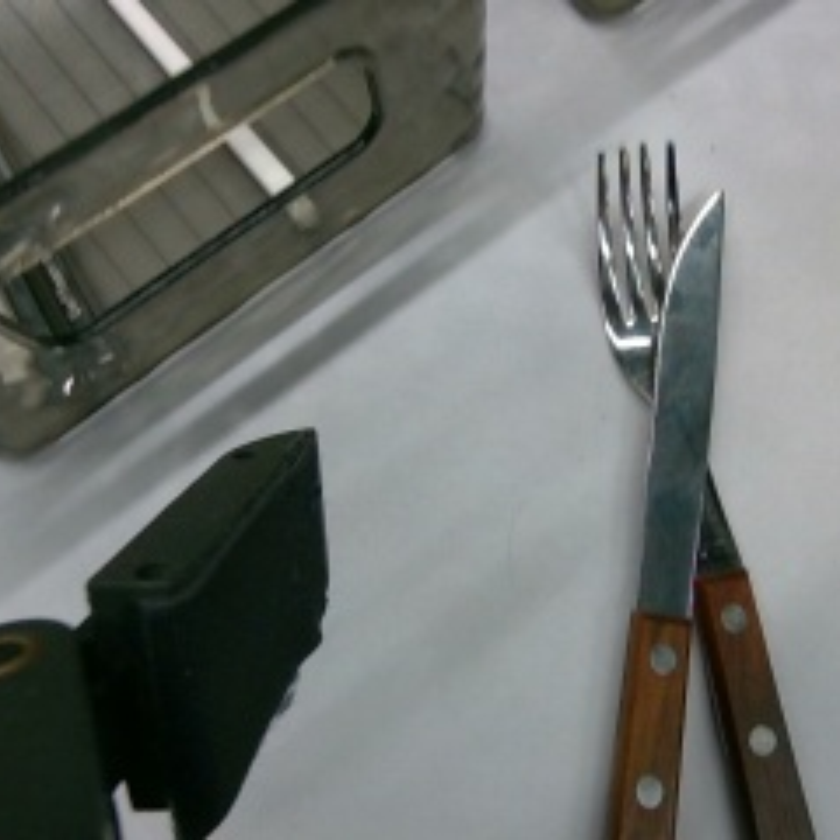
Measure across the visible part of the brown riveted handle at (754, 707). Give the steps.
True span ≈ 1.4 cm
Edge pixels: (718, 716), (779, 701)
Span in the image = √((779 − 718)² + (716 − 701)²) = 63 px
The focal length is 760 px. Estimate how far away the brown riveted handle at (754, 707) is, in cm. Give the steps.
Depth = focal length × true span / span in the image = 760 × 1.4 / 63 = 16.9 cm
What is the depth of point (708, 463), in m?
0.188
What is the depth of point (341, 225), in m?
0.191
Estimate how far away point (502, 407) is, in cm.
18.9
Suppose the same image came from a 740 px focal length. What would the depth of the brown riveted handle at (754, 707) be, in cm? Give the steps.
Depth = focal length × true span / span in the image = 740 × 1.4 / 63 = 16.4 cm
